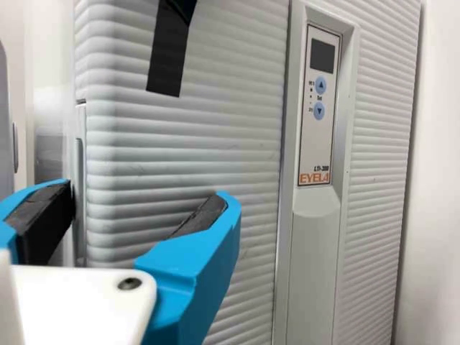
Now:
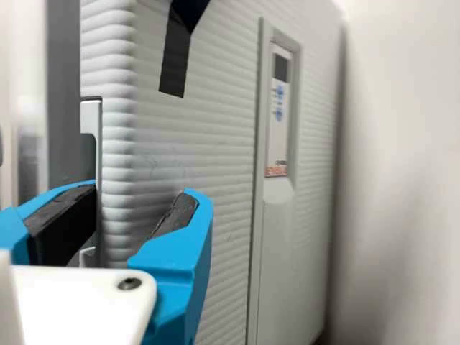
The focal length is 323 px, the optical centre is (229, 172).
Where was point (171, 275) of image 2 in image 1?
on the gripper
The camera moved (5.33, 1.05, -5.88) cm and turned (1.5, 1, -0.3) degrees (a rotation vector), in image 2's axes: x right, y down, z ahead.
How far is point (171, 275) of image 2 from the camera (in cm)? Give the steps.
In image 1: it moves with the camera, so can't triangulate
Depth by eye ~ 7.1 cm
